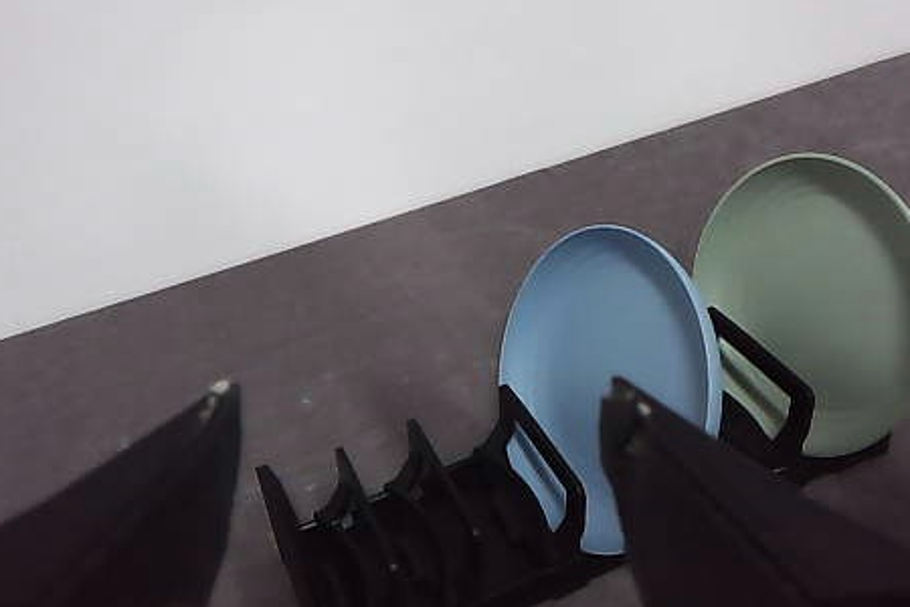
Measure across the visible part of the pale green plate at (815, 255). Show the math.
Physical size ≈ 18.4 cm
Edge pixels: (753, 170), (908, 410)
Size in pixels = sqrt((908 - 753)^2 + (410 - 170)^2) = 286 px
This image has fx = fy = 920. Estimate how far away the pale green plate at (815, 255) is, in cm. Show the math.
Depth = focal length * physical size / size in pixels = 920 * 18.4 / 286 = 59.2 cm
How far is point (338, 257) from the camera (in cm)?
91.1
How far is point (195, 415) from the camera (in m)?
0.117
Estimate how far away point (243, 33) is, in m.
0.806
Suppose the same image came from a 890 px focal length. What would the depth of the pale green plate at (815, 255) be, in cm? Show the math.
Depth = focal length * physical size / size in pixels = 890 * 18.4 / 286 = 57.3 cm
